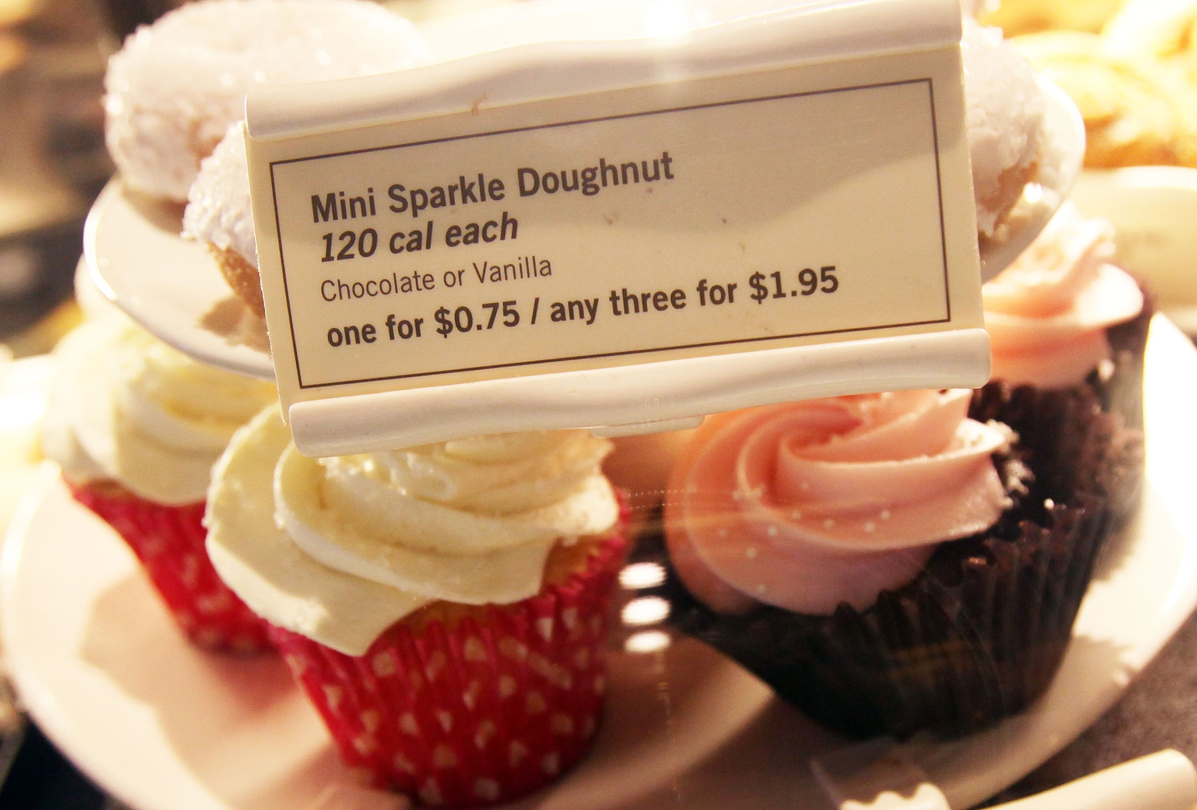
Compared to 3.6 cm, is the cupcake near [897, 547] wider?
yes
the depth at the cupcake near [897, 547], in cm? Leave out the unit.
21.3
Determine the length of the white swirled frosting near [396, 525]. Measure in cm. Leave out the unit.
7.0
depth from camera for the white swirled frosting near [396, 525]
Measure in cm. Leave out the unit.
22.3
